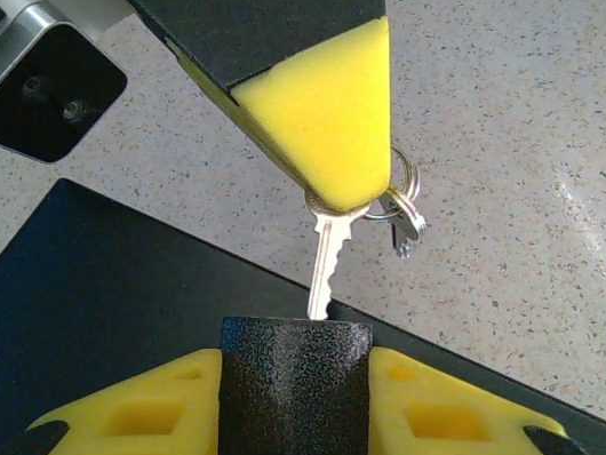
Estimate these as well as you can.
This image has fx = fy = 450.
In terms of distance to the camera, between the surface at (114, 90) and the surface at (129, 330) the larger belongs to the surface at (114, 90).
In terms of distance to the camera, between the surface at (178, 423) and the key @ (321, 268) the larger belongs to the key @ (321, 268).
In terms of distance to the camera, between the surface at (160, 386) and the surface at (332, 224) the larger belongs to the surface at (332, 224).
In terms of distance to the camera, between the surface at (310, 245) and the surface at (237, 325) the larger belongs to the surface at (310, 245).
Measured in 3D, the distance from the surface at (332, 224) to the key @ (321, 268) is 1.1 centimeters.
